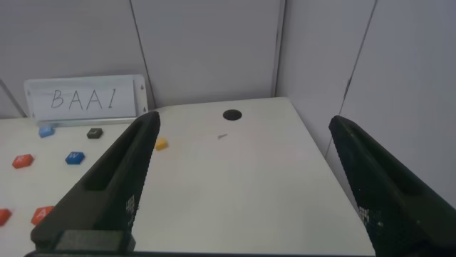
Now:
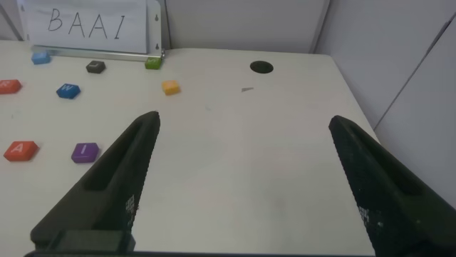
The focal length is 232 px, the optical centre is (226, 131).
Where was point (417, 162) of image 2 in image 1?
hidden
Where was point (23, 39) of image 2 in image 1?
[28, 116]
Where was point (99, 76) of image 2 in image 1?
[98, 141]
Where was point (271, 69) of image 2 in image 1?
[240, 116]
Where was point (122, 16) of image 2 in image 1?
[114, 89]
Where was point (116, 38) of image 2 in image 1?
[110, 107]
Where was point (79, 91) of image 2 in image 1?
[84, 157]
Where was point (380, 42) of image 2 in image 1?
[317, 89]
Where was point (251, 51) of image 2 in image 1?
[222, 101]
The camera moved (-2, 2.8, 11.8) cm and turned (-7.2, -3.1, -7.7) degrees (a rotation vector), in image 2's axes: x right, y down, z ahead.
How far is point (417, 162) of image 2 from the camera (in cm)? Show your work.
Same point in image 1: hidden, so can't triangulate
Depth by eye ≈ 37.4 cm
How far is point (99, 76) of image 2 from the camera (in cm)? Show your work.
Same point in image 1: (98, 141)
Lens distortion: small
Corrected for the turn = (98, 141) rotated by (7.2, 3.1, 7.7) degrees = (115, 96)
Parallax in y = 96 - 76 = 20 px
Pixels from centre = 96 - 131 = -35 px
Depth = (focal length × move down - pixels from centre × move ahead) / parallax = (232 × 2.8 - (-35) × 11.8) / 20 = (649.6 - (-413)) / 20 = 1062.6 / 20 = 53.1 cm
